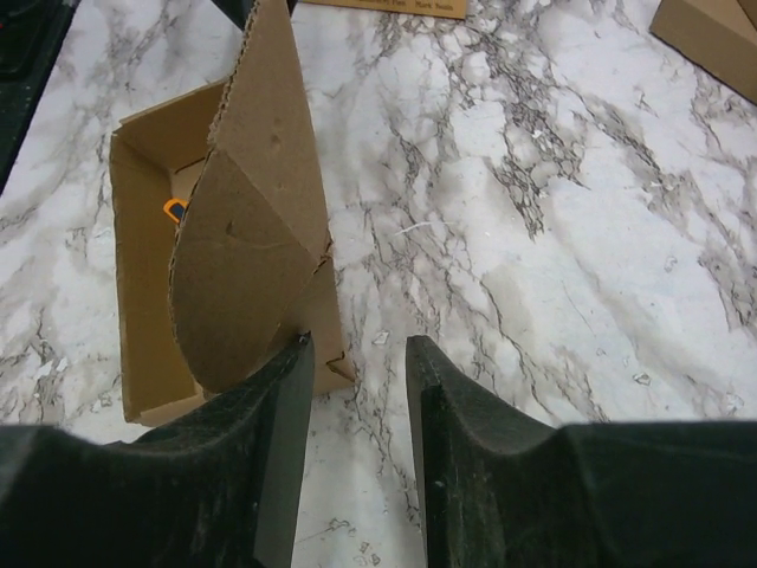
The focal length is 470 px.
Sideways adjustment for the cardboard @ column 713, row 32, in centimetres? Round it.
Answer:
right: 26 cm
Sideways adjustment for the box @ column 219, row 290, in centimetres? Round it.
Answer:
left: 3 cm
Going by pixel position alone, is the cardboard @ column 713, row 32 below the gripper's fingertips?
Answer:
no
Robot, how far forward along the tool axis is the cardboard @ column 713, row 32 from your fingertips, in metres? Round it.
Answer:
0.28 m
